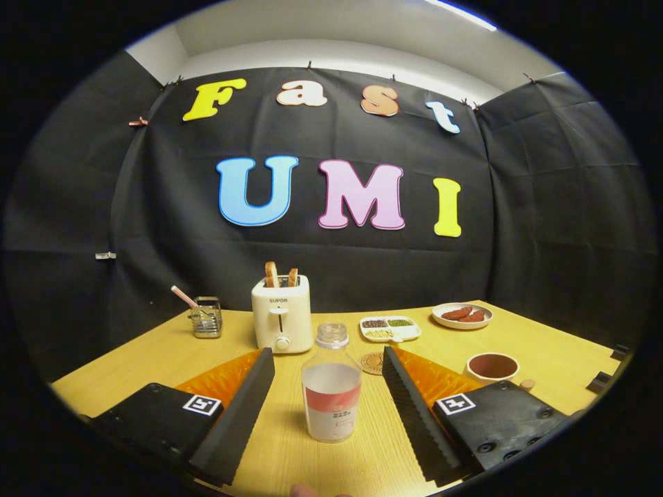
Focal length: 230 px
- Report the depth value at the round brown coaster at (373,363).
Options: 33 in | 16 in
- 16 in
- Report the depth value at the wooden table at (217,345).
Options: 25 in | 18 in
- 18 in
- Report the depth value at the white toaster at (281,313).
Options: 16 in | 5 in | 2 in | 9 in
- 16 in
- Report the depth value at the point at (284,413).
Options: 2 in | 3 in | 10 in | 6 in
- 10 in
